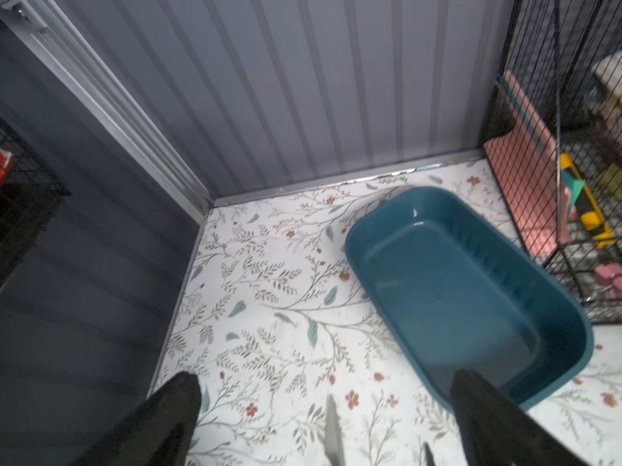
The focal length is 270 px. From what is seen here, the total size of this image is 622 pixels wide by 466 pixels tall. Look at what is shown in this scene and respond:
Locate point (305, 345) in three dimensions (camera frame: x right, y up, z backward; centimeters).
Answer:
(-0.7, -14.4, -36.7)

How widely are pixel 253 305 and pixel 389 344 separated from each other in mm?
213

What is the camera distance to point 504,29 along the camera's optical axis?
1.122 feet

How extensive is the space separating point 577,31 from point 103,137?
0.690m

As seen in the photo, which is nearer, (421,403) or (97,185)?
(421,403)

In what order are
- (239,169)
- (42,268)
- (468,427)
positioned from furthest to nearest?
(239,169), (42,268), (468,427)

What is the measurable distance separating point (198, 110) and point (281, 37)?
191 millimetres

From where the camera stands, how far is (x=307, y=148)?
51.7cm

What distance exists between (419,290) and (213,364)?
0.308m

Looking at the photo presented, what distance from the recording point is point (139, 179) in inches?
19.50

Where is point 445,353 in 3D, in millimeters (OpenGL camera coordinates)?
(157, -132, -305)

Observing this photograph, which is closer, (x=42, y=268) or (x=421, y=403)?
(x=421, y=403)

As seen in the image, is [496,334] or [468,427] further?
[496,334]

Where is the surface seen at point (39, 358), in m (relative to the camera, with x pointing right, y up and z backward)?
(-0.305, -0.132, -0.314)

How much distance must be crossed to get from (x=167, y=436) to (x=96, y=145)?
0.487 m

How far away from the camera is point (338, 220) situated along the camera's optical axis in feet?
1.530

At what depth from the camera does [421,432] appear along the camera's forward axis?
0.278m

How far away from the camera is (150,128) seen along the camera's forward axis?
49.6 centimetres

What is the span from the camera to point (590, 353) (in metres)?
0.220

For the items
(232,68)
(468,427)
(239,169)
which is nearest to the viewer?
(468,427)

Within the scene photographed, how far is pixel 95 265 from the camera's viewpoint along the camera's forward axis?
1.275 feet

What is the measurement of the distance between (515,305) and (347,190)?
30.2 cm

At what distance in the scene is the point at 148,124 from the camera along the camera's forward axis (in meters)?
0.491
